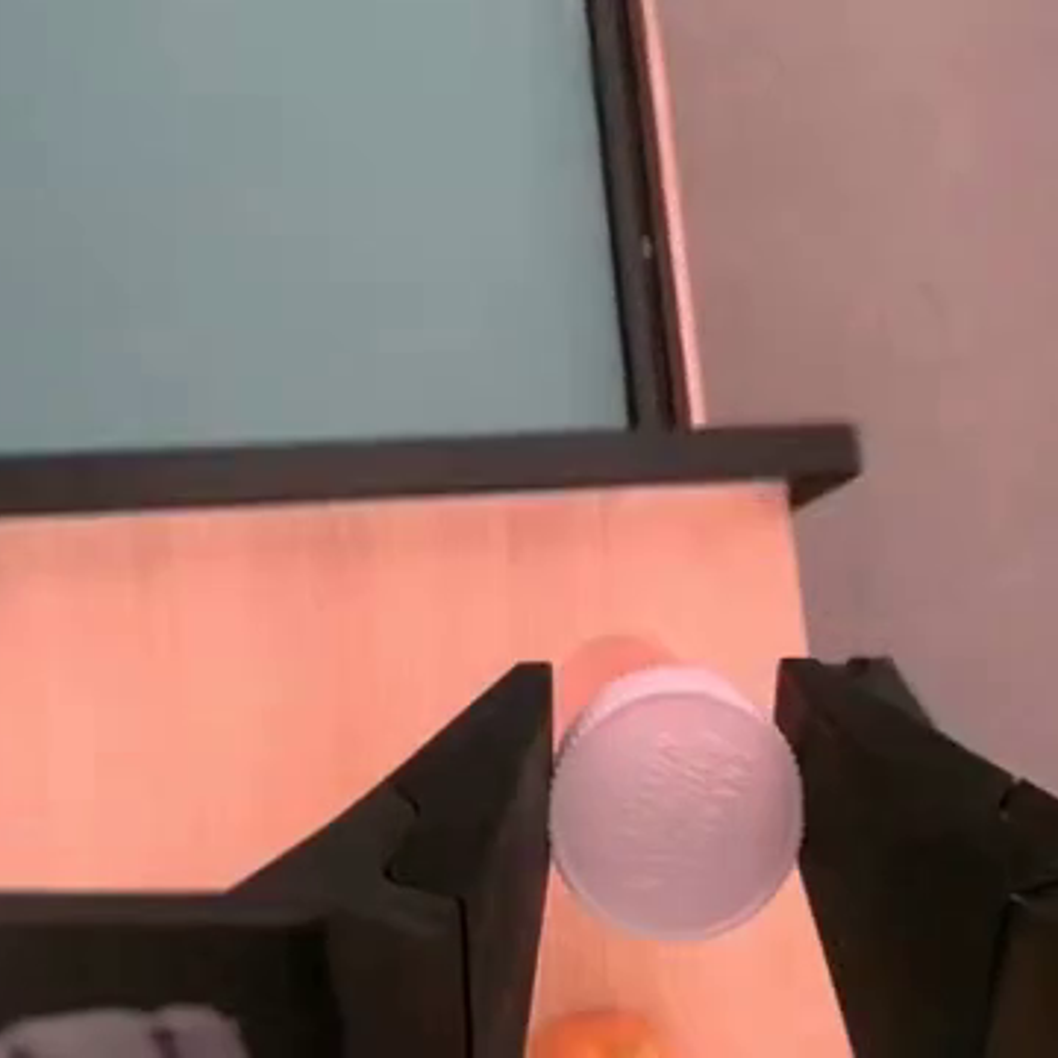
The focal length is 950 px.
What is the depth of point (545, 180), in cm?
39.0
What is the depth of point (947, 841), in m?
0.066
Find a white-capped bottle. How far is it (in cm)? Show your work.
Location: (674, 800)
Opposite edges: (675, 668), (675, 938)
Span in the image = 938 − 668 = 270 px
Actual span ≈ 2.7 cm
Distance = focal length × actual span / span in the image = 950 × 2.7 / 270 = 9.5 cm
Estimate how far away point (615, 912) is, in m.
0.093
